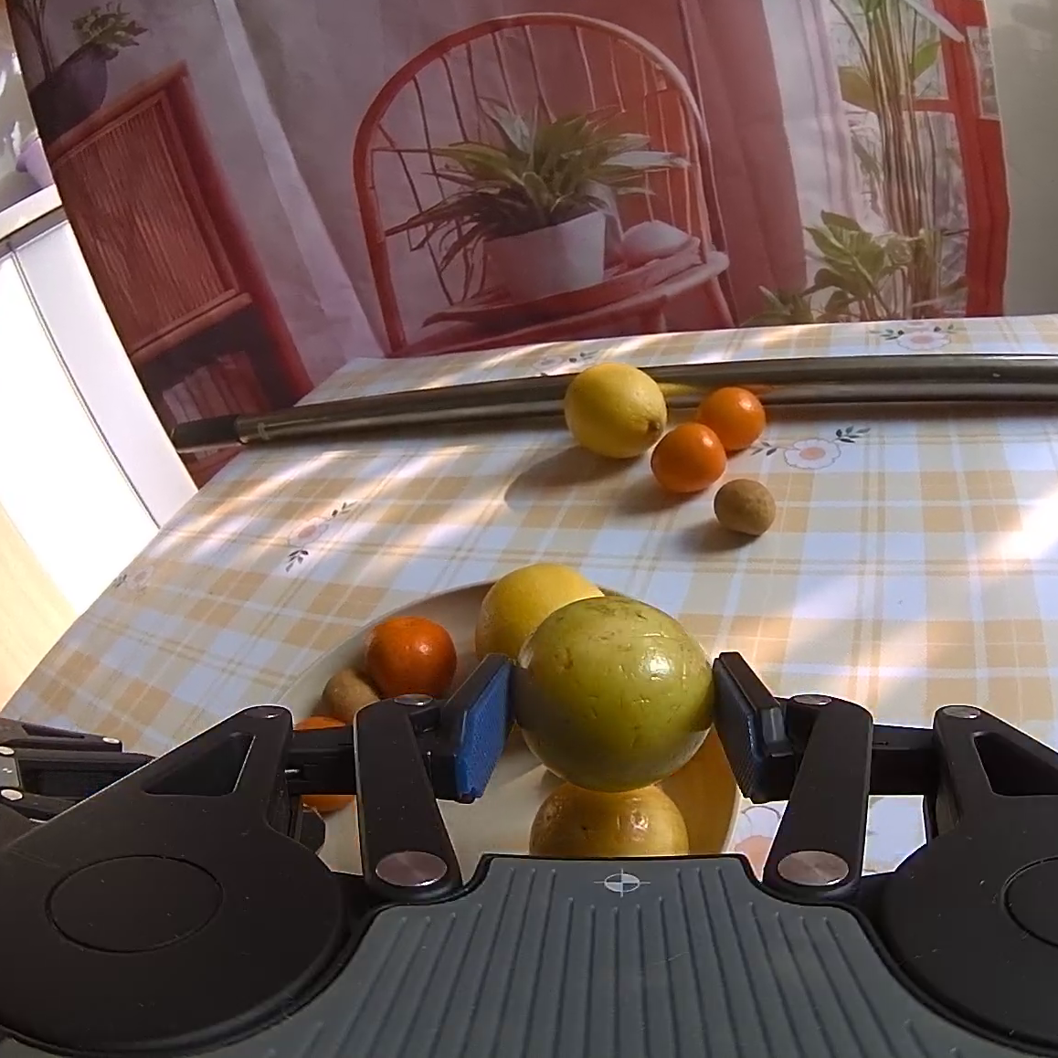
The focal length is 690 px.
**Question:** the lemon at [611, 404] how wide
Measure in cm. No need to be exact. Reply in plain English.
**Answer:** Measured across, the lemon at [611, 404] comes to 6 cm.

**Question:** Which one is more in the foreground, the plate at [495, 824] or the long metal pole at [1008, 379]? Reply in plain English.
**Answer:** Between the long metal pole at [1008, 379] and the plate at [495, 824], the nearer to the camera turns out to be the plate.

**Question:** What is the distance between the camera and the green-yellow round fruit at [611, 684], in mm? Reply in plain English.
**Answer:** The green-yellow round fruit at [611, 684] has a depth from the camera of 124 mm.

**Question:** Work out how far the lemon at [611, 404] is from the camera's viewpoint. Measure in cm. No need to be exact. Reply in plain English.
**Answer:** In this image, the depth of the lemon at [611, 404] is roughly 38 cm.

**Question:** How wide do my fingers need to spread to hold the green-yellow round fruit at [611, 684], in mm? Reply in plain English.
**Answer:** A grasp on the green-yellow round fruit at [611, 684] requires a jaw opening of about 38 mm.

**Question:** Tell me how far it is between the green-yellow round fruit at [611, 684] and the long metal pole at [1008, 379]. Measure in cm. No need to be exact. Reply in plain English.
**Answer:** A string stretched from the green-yellow round fruit at [611, 684] to the long metal pole at [1008, 379] would measure 34 cm.

